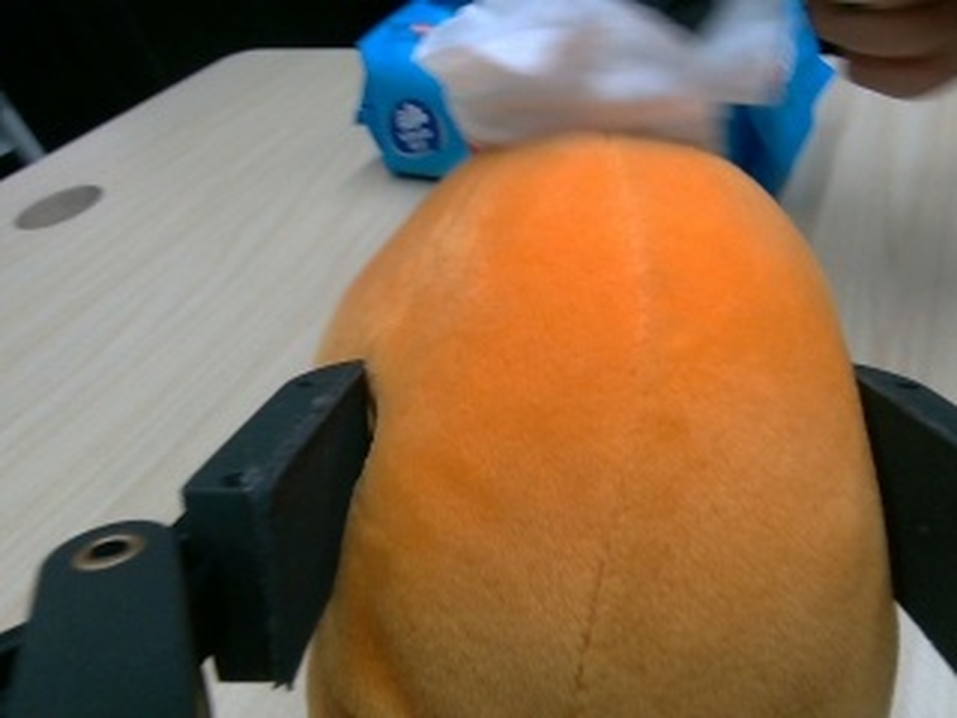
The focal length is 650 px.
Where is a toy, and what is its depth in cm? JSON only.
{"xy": [608, 435], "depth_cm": 6.8}
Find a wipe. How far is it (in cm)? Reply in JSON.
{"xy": [608, 70], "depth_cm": 11.4}
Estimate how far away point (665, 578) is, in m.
0.063
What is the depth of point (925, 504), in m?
0.076
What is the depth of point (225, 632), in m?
0.066
